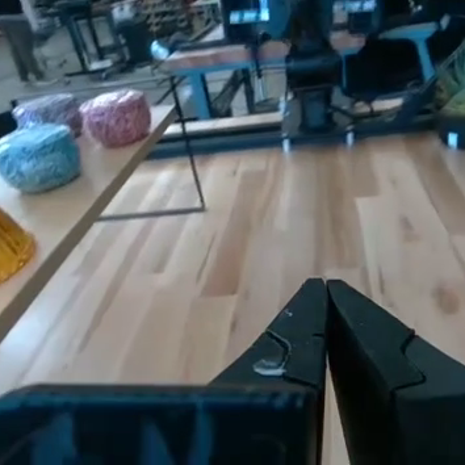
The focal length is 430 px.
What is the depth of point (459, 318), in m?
0.366
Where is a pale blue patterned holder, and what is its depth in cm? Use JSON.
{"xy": [36, 154], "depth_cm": 32.3}
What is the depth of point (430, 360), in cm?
6.6
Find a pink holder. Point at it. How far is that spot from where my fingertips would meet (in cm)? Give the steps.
Where the fingertips would meet: pixel (324, 308), depth: about 11.0 cm
Pink holder: pixel (114, 112), depth: about 39.3 cm
Ahead = object depth - fingertip depth = 39.3 - 11.0 = 28.3 cm
Right of the fingertips: about -16.8 cm
Down from the fingertips: about -13.1 cm
Distance = sqrt(ahead^2 + right^2 + down^2) = sqrt(28.3^2 + (-16.8)^2 + (-13.1)^2) = 35.4 cm
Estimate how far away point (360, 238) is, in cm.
48.4
